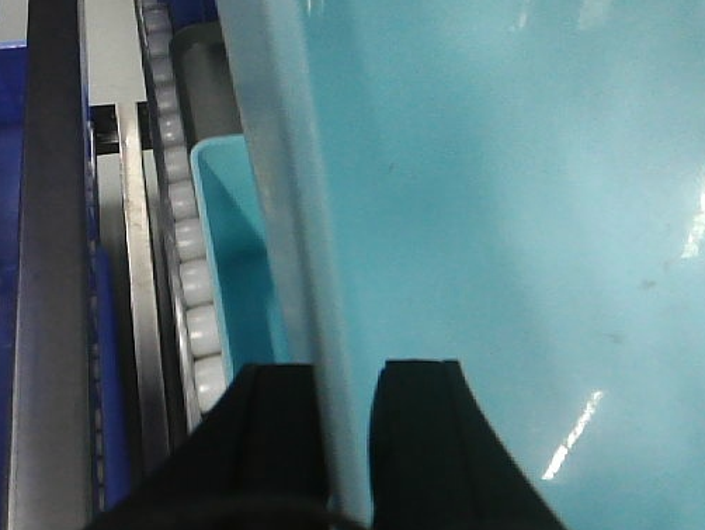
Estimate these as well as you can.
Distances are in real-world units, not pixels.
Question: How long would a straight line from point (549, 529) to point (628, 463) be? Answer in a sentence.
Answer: A straight line from point (549, 529) to point (628, 463) would be 0.140 m long.

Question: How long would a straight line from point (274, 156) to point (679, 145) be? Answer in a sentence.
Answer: A straight line from point (274, 156) to point (679, 145) would be 0.148 m long.

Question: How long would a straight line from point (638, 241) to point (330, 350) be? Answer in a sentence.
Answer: A straight line from point (638, 241) to point (330, 350) would be 0.143 m long.

